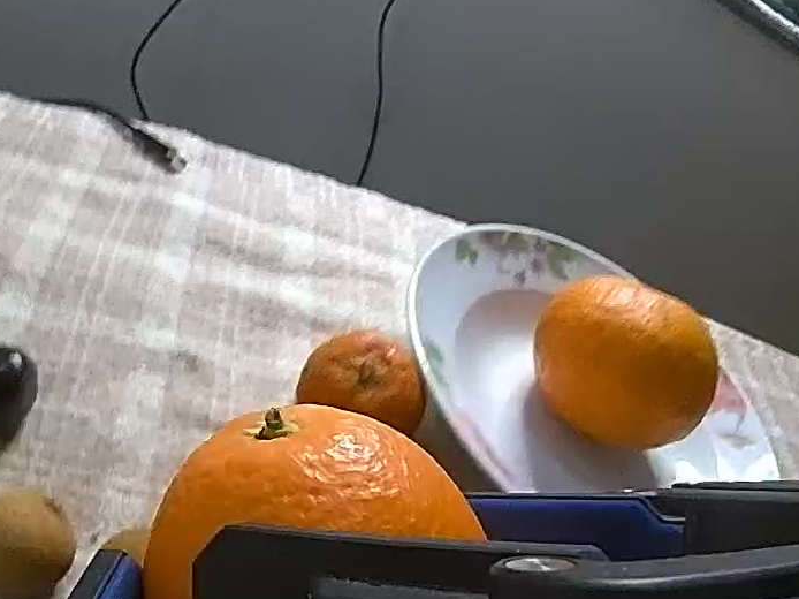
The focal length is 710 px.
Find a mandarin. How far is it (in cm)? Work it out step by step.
Position in the image: (363, 379)
Opposite edges: (308, 358), (426, 393)
Apparent size = sqrt((426 - 308)**2 + (393 - 358)**2) = 123 px
True size ~ 3.7 cm
Depth = focal length * true size / apparent size = 710 * 3.7 / 123 = 21.4 cm
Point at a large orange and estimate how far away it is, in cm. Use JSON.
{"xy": [316, 474], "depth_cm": 10.6}
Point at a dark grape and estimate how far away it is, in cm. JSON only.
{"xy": [4, 388], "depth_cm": 17.6}
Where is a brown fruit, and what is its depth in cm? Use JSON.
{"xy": [23, 544], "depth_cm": 14.7}
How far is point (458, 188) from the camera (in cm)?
65.2
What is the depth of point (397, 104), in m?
0.583
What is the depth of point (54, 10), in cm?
48.1
